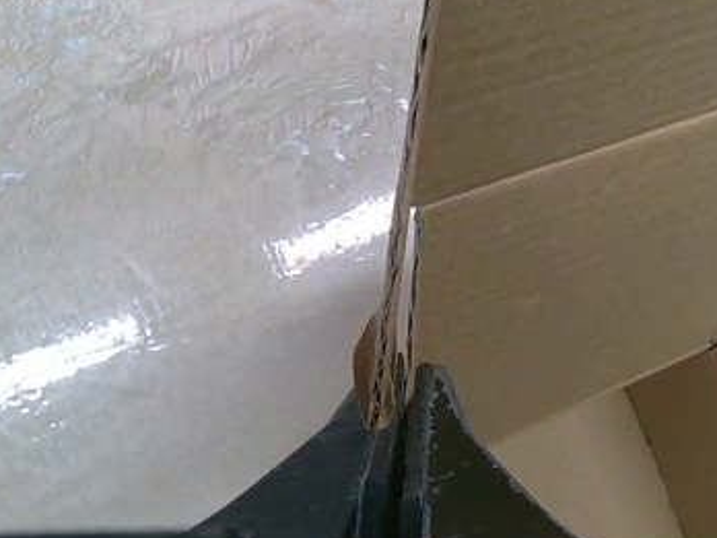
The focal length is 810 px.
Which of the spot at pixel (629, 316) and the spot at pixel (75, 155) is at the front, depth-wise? spot at pixel (629, 316)
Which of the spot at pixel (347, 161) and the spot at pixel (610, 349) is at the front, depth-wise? spot at pixel (610, 349)
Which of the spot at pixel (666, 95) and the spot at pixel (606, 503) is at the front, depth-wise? spot at pixel (666, 95)
